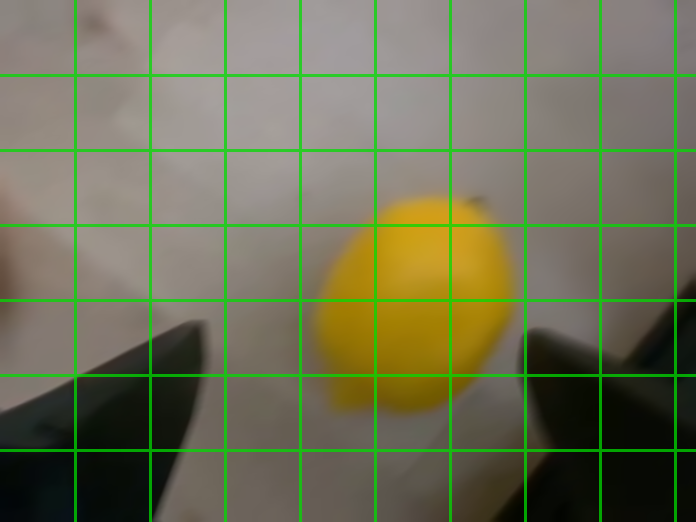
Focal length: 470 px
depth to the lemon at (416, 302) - 0.125 meters
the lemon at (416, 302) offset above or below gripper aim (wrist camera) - up 0.002 meters
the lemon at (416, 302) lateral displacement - right 0.014 meters
